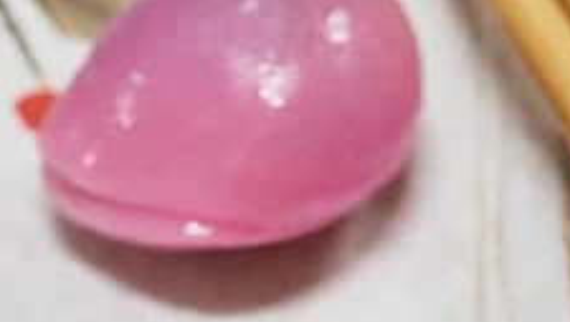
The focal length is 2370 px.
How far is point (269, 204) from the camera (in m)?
0.30
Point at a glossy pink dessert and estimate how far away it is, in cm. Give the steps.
Position in the image: (239, 100)
Edges: (51, 196), (401, 13)
Size in the image = sqrt((401 - 51)^2 + (196 - 13)^2) = 395 px
Physical size ≈ 5.0 cm
Distance from the camera = focal length * physical size / size in the image = 2370 * 5.0 / 395 = 30.0 cm
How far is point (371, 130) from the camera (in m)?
0.30
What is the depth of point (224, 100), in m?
0.30
